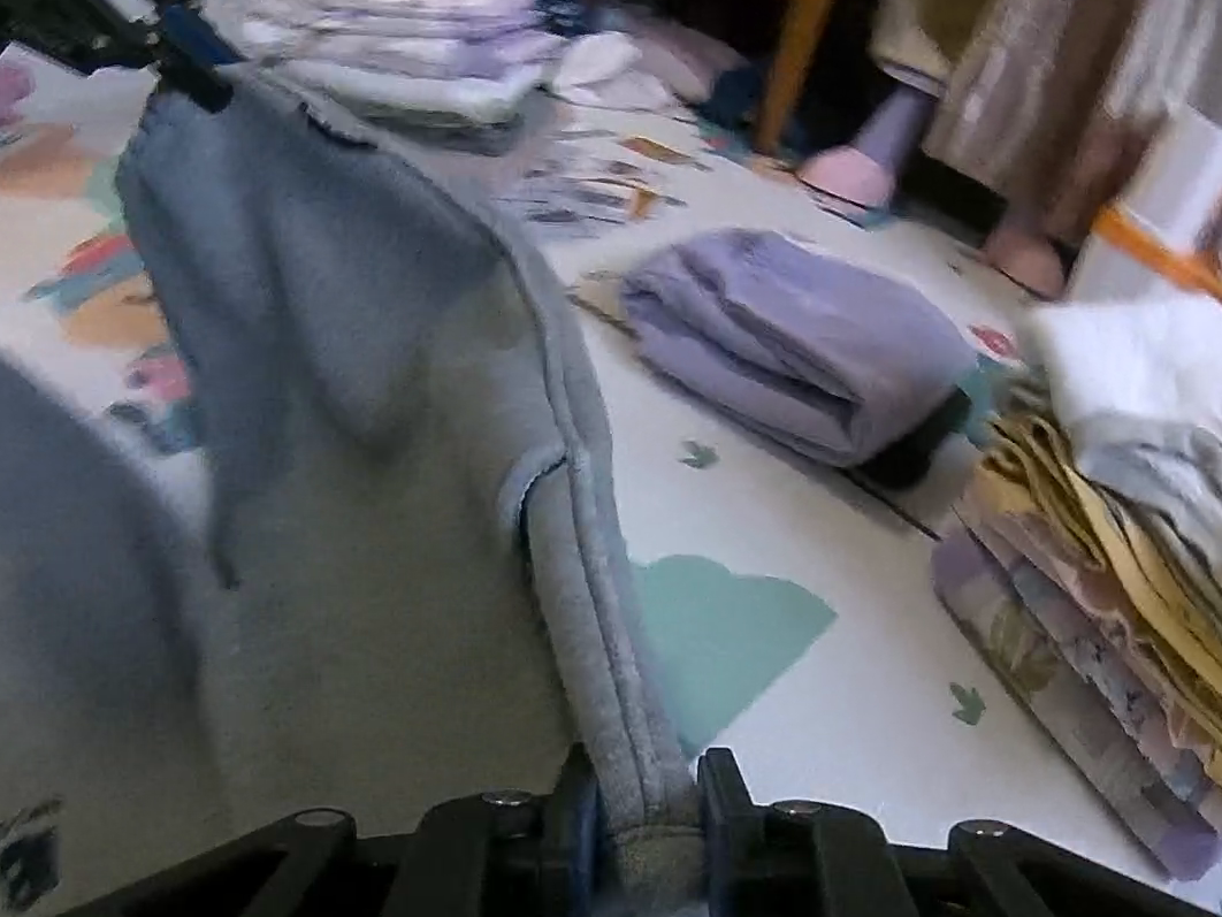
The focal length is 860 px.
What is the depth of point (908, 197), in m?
0.993
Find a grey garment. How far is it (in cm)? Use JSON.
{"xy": [832, 358], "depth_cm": 44.7}
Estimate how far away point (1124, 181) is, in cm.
77.0
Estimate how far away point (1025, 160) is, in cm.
82.7
